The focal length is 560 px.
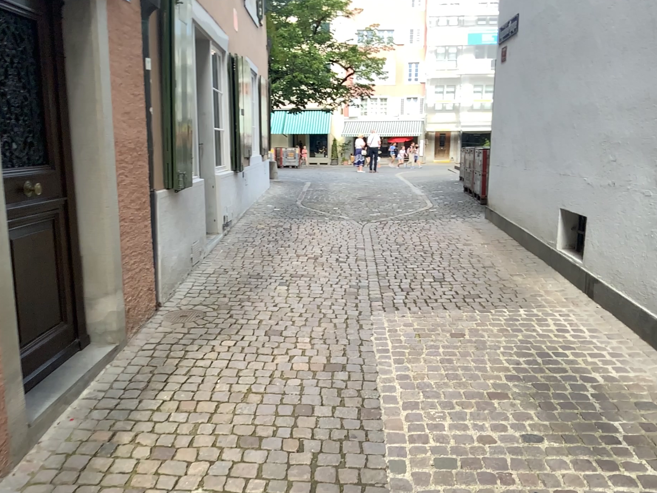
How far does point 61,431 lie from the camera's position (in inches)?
100

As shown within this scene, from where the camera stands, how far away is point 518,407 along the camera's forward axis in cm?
279

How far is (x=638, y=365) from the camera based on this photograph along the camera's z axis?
3231 millimetres

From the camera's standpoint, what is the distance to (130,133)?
3.59 metres

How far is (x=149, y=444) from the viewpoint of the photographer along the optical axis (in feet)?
8.11

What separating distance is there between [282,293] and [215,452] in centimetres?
228

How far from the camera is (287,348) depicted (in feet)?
11.6

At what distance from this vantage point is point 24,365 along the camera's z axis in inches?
99.5

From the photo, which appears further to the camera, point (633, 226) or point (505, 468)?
point (633, 226)

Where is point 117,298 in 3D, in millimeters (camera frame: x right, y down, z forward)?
(-1306, 322, 3489)

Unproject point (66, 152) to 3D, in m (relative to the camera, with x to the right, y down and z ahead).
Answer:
(-1.44, -0.52, 3.10)

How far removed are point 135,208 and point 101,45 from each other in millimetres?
1018

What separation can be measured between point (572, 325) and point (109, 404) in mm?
2953

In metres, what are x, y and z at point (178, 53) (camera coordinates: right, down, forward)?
(-1.19, -1.53, 4.49)

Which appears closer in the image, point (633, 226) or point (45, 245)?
point (45, 245)

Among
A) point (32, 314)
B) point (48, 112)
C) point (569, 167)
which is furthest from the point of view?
point (569, 167)

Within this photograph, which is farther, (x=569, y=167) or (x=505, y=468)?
(x=569, y=167)

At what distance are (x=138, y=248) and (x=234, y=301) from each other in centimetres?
95

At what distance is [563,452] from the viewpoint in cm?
241

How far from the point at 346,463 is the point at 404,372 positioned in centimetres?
91

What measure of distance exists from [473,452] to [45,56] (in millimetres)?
2835

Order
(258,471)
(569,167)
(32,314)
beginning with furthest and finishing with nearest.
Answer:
(569,167), (32,314), (258,471)

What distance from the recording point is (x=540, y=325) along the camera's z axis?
3.86 meters
